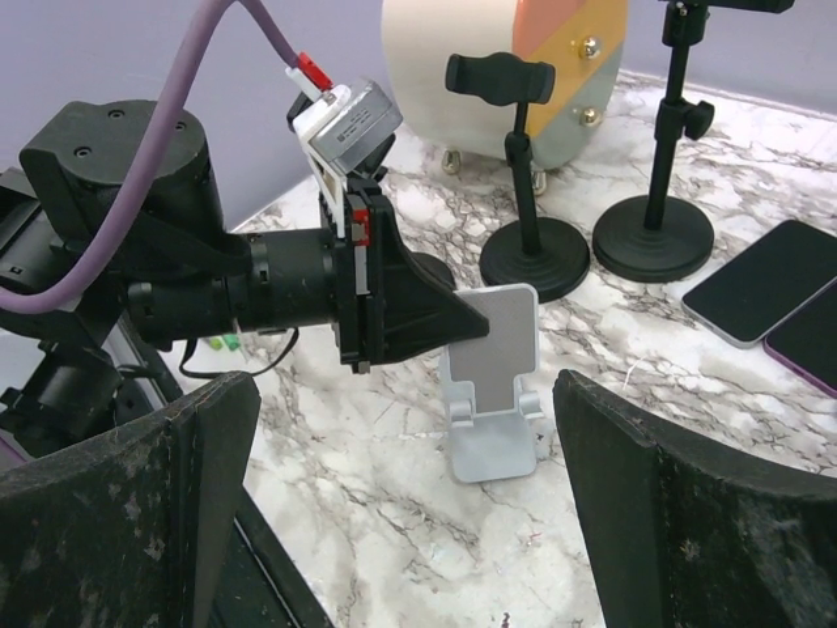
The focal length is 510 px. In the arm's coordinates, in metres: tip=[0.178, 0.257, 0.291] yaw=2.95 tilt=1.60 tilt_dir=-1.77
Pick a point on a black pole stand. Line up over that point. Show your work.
Black pole stand: pixel (655, 238)
Going straight down, the gripper lands at: (513, 606)
Error right in the picture ≈ 0.177 m
Error up in the picture ≈ 0.296 m
Picture right, in the arm's axes = (cos(yaw), sin(yaw)) = (cos(2.95), sin(2.95)) = (-0.982, 0.190)
Picture up, in the arm's axes = (-sin(yaw), cos(yaw)) = (-0.190, -0.982)
Move = error right * picture right + error up * picture up = 0.177 * (-0.982, 0.190) + 0.296 * (-0.190, -0.982) = (-0.230, -0.257) m
New position = tip + move = (0.178, 0.257) + (-0.230, -0.257) = (-0.052, 0.000) m
Length of the move = sqrt((-0.230)^2 + (-0.257)^2) = 0.345 m
Lined up to begin with (within 0.02 m)? 0.345 >= 0.02, so no
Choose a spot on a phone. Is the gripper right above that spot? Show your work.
Phone: pixel (746, 300)
Going straight down, the gripper lands at: (513, 606)
Error right in the picture ≈ 0.230 m
Error up in the picture ≈ 0.217 m
Picture right, in the arm's axes = (cos(yaw), sin(yaw)) = (cos(2.95), sin(2.95)) = (-0.982, 0.190)
Picture up, in the arm's axes = (-sin(yaw), cos(yaw)) = (-0.190, -0.982)
Move = error right * picture right + error up * picture up = 0.230 * (-0.982, 0.190) + 0.217 * (-0.190, -0.982) = (-0.267, -0.169) m
New position = tip + move = (0.178, 0.257) + (-0.267, -0.169) = (-0.089, 0.088) m
Length of the move = sqrt((-0.267)^2 + (-0.169)^2) = 0.316 m
Lined up (within 0.02 m)? 0.316 >= 0.02, so no
